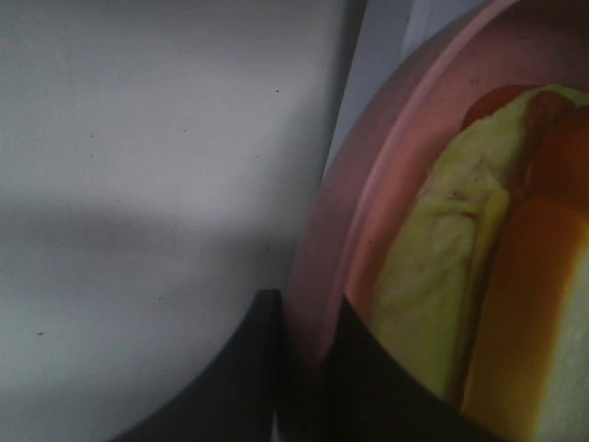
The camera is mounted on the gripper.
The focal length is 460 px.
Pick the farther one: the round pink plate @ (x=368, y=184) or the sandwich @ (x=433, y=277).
sandwich
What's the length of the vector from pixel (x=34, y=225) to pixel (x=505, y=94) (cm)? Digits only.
15.2
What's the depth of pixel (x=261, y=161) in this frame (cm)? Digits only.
18.5
